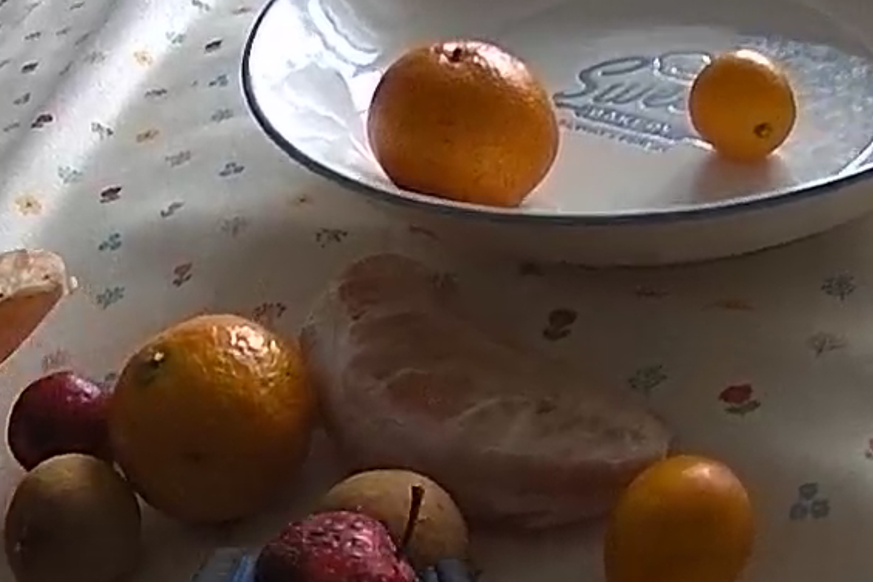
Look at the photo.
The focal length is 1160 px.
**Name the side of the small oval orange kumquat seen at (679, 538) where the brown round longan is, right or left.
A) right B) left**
B

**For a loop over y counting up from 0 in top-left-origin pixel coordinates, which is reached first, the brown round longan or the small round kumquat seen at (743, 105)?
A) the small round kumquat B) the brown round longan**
A

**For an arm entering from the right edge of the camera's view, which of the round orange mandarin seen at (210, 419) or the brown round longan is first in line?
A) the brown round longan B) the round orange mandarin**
B

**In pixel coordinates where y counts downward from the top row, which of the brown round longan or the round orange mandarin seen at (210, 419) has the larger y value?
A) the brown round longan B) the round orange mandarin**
A

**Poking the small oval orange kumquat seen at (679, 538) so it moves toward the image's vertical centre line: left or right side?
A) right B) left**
A

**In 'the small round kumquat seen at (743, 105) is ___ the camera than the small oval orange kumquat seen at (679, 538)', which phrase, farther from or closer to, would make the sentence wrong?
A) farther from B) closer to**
B

